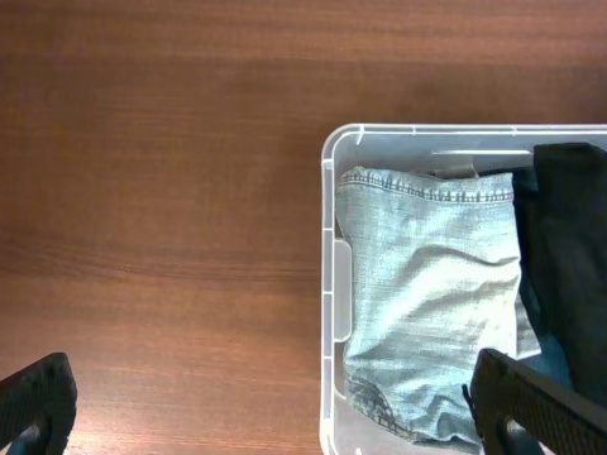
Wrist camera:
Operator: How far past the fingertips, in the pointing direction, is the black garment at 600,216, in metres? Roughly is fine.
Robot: Around 0.21 metres.
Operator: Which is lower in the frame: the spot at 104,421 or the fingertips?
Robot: The spot at 104,421.
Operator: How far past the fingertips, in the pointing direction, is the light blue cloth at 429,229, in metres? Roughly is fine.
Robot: Around 0.26 metres.
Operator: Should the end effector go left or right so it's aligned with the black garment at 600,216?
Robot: Right.
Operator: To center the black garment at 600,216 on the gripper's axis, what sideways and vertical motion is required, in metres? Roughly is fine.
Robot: 0.25 metres to the right, 0.06 metres down.
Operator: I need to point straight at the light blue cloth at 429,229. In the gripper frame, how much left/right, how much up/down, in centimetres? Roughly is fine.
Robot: 14 centimetres to the right, 9 centimetres down.
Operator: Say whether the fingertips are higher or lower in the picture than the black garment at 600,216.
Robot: Lower.
